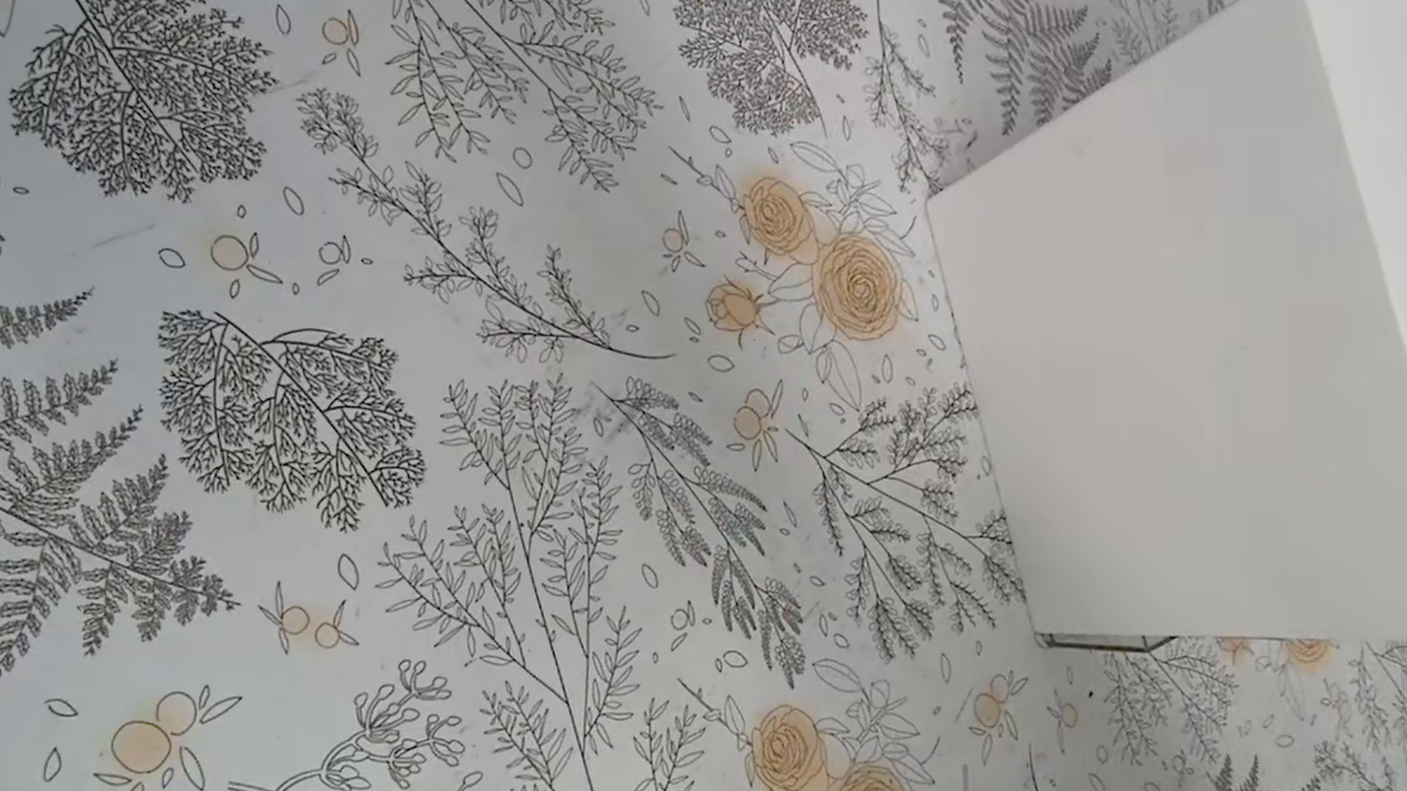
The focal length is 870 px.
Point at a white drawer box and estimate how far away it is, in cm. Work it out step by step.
Location: (1308, 313)
Opposite edges: (1218, 14), (1393, 640)
Apparent size = sqrt((1393 - 1218)^2 + (640 - 14)^2) = 650 px
Physical size ≈ 16.5 cm
Depth = focal length * physical size / apparent size = 870 * 16.5 / 650 = 22.1 cm
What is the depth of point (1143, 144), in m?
0.26
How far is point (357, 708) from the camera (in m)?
0.24
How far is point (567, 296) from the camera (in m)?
0.28
